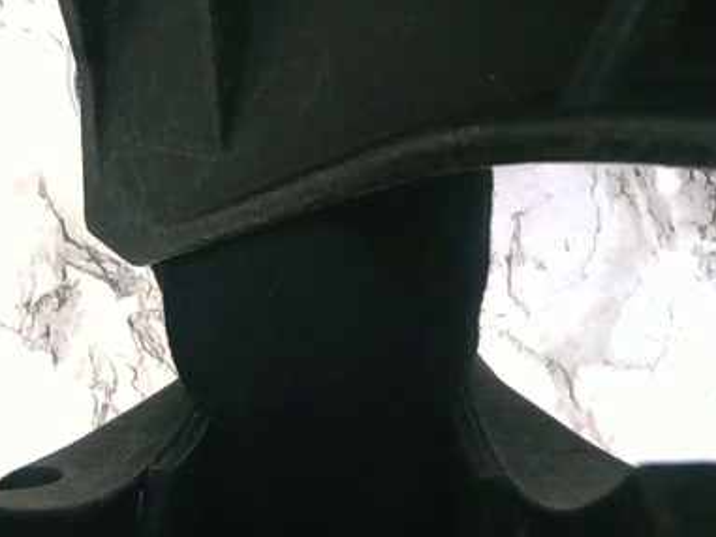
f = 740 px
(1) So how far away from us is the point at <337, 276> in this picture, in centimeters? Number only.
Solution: 9.1
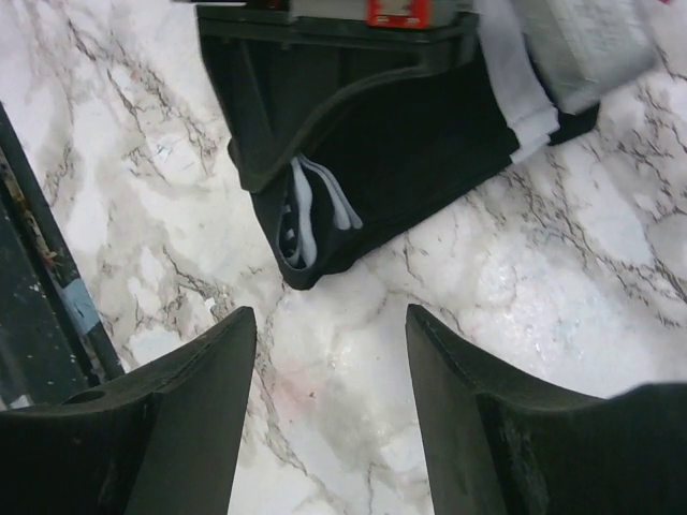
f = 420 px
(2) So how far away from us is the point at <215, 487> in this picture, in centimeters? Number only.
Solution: 10.2
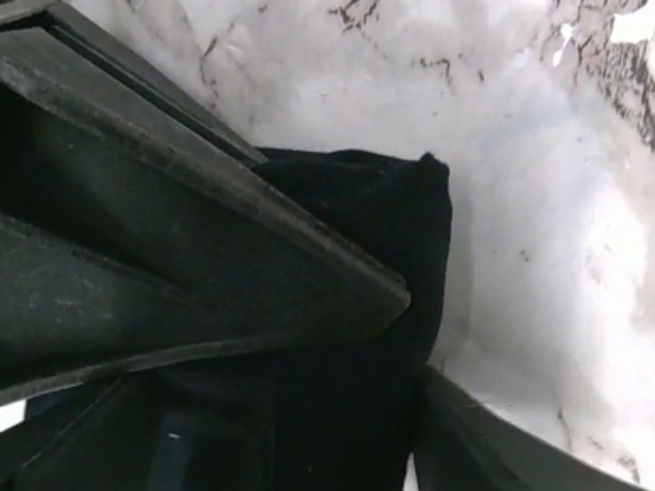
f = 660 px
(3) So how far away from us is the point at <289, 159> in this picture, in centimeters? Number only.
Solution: 13.3
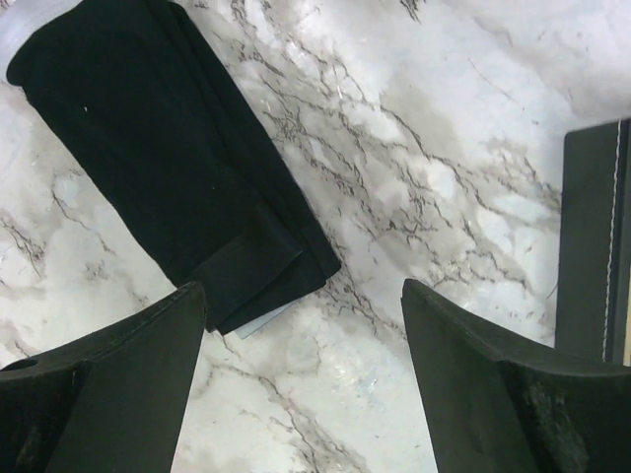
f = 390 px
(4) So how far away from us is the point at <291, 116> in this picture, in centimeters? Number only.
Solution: 21.0
